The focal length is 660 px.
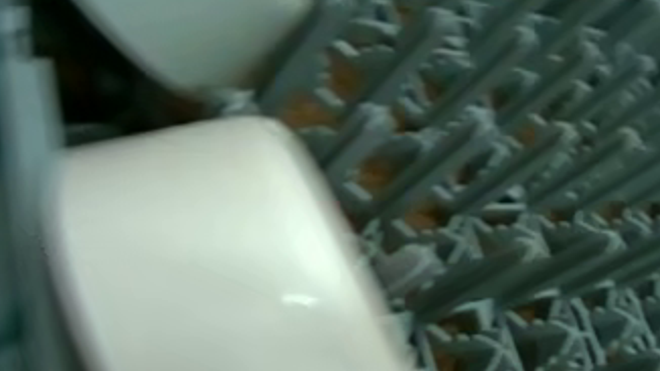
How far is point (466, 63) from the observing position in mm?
400

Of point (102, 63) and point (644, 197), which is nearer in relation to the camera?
point (102, 63)

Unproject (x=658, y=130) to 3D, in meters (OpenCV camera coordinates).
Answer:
(0.250, -0.042, 0.478)

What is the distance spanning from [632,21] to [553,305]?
0.917ft

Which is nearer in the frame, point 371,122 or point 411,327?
point 371,122

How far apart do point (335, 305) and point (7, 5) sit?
0.359 feet

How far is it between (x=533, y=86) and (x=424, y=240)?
0.503 ft

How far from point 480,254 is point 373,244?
61 millimetres

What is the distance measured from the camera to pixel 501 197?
0.363 meters

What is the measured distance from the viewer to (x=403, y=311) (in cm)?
29.2

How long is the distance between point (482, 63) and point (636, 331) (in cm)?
18.1

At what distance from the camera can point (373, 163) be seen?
1.113ft

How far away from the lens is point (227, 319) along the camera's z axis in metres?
0.135

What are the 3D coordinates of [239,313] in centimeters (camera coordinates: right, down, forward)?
(-1.8, 2.6, 13.6)

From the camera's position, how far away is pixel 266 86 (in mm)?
296

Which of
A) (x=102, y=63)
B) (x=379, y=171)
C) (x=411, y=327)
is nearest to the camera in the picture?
(x=102, y=63)

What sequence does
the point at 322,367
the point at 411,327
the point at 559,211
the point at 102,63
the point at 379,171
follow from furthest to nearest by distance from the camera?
the point at 559,211, the point at 379,171, the point at 411,327, the point at 102,63, the point at 322,367

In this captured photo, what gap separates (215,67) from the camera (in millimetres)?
226

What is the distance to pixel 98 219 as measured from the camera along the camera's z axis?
0.458ft

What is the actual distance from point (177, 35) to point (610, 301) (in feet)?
0.931

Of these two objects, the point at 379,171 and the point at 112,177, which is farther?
the point at 379,171

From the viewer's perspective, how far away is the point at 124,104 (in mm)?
242

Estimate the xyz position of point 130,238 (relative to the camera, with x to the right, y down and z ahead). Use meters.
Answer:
(-0.040, 0.011, 0.139)
